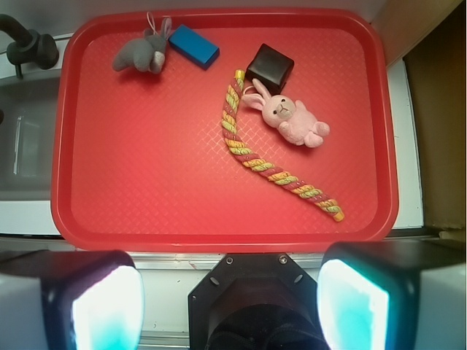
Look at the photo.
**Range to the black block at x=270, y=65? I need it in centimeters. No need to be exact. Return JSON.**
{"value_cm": 28}

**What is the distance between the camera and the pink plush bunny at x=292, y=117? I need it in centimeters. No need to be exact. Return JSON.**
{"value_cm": 26}

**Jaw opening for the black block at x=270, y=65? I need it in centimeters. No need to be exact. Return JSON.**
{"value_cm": 5}

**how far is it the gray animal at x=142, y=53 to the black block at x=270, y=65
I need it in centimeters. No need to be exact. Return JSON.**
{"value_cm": 15}

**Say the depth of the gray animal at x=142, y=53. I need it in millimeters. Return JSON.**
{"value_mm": 259}

